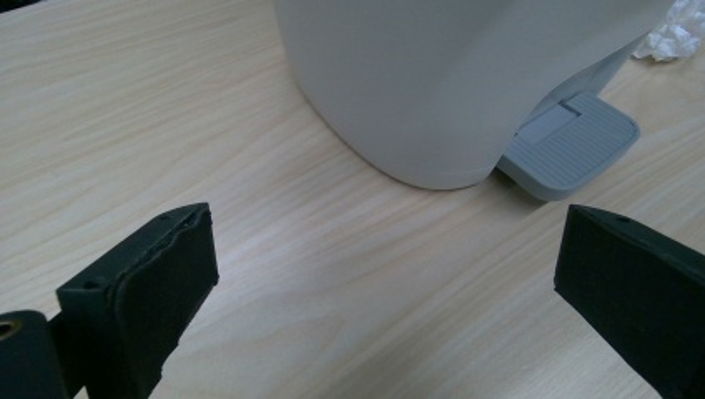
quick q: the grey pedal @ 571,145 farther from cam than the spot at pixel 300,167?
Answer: no
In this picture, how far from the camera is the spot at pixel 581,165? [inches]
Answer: approx. 6.8 in
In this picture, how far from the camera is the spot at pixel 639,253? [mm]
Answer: approx. 69 mm
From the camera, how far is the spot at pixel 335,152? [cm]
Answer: approx. 21.5 cm
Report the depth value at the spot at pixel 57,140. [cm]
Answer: approx. 22.3 cm
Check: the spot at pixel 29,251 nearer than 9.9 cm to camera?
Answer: no
